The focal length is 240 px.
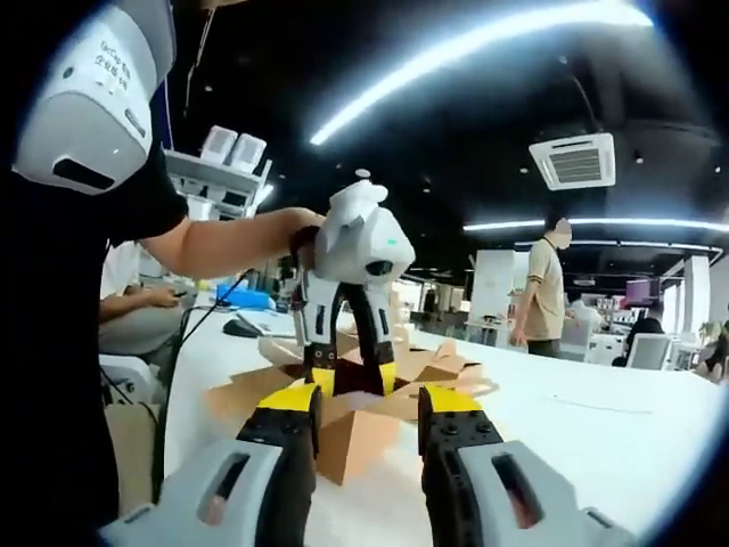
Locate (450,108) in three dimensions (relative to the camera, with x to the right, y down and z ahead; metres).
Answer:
(0.753, -1.557, 1.761)

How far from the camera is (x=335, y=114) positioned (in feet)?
7.126

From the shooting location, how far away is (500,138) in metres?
1.899

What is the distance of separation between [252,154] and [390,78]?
5.024 ft

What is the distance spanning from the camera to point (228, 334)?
52.0 centimetres

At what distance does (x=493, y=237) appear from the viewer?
461.6cm

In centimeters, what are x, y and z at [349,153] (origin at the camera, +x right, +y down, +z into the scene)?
(-27.8, -163.1, 291.3)

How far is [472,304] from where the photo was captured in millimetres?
4924

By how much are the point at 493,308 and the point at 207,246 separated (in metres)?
5.098

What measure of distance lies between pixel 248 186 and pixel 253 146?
43.6cm

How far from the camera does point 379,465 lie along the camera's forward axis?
0.176 m

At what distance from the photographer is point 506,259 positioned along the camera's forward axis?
15.033 ft

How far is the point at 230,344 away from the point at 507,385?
630 millimetres

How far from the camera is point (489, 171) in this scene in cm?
251.9

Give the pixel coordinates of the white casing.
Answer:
(97, 97)

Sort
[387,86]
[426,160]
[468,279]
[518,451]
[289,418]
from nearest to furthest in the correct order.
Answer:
[518,451] → [289,418] → [387,86] → [426,160] → [468,279]

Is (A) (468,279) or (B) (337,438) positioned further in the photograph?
(A) (468,279)

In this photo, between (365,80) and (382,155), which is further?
(382,155)
